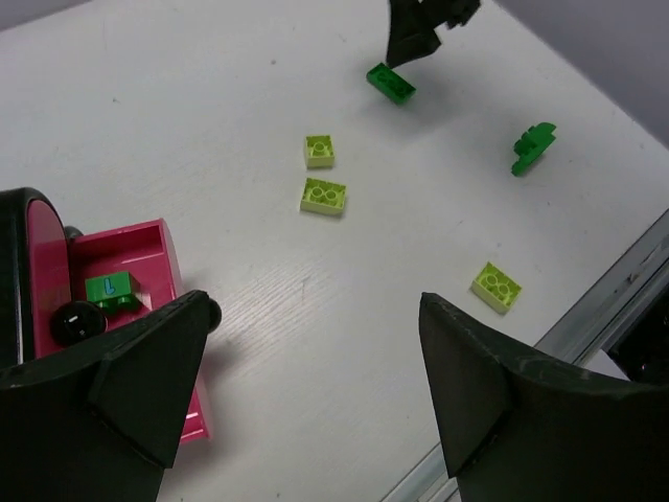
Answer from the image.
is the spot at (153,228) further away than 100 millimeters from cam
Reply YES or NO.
YES
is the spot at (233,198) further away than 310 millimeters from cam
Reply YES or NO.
YES
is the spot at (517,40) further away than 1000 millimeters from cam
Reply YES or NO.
NO
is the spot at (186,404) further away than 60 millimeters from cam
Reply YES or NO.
YES
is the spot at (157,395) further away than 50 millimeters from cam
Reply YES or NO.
YES
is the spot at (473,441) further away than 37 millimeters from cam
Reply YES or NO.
YES
